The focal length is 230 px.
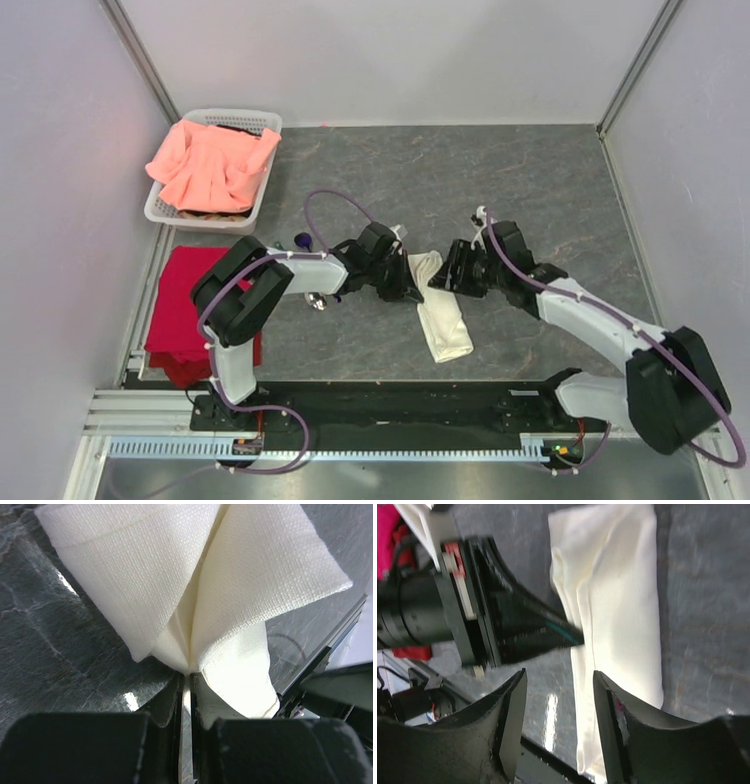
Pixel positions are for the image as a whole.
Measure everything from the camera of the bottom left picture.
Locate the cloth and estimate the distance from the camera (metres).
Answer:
[233,591], 0.103 metres

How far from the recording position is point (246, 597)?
100 millimetres

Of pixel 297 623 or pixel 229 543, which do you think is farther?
pixel 297 623

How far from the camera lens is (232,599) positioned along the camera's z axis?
104mm

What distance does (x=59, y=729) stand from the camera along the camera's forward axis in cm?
3.3

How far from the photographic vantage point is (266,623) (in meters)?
0.215

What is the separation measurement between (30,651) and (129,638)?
1.47 inches

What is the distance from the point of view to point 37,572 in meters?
0.077

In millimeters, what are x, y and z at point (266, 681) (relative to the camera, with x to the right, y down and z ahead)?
(74, 36, 223)

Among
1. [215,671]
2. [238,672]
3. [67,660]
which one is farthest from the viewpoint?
[238,672]

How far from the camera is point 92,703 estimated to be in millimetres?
114

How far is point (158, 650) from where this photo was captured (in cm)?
11.2

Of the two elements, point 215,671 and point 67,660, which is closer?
point 67,660

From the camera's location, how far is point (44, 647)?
0.088 m

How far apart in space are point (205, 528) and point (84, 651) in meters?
0.077

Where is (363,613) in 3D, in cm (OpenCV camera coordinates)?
(43.4, -7.9, 56.6)

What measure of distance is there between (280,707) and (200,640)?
29.0 centimetres

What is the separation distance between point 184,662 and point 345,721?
33.1 cm
